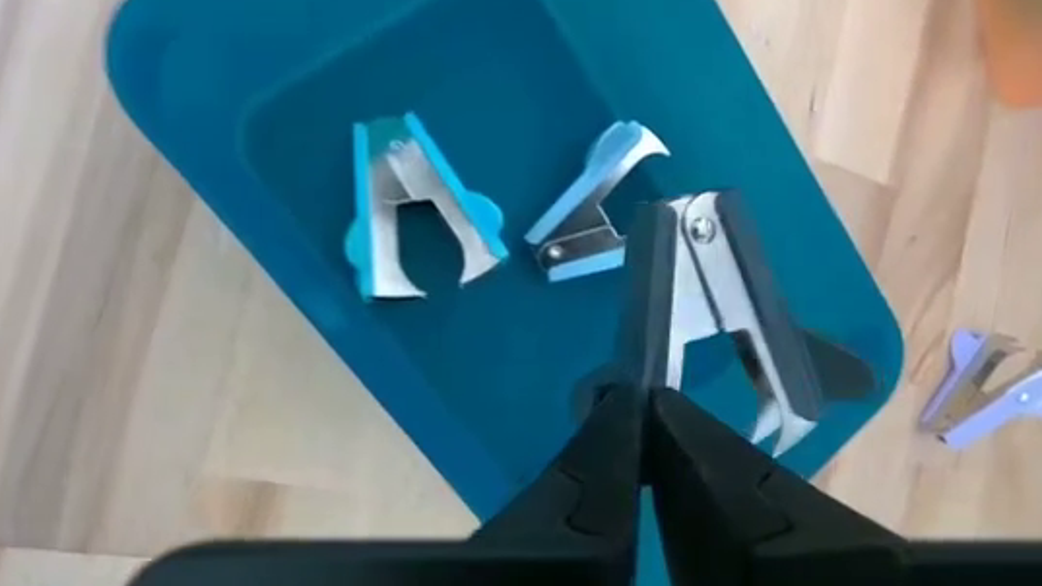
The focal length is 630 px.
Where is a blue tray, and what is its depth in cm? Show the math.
Position in the image: (272, 49)
Opposite edges: (337, 352), (721, 18)
Apparent size = sqrt((721 - 337)^2 + (352 - 18)^2) = 509 px
Physical size: about 13.5 cm
Distance = focal length * physical size / apparent size = 630 * 13.5 / 509 = 16.7 cm
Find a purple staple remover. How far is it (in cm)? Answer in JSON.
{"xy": [967, 412], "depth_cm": 26.5}
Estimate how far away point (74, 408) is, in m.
0.171
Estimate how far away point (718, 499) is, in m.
0.067
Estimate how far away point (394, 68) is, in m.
0.192
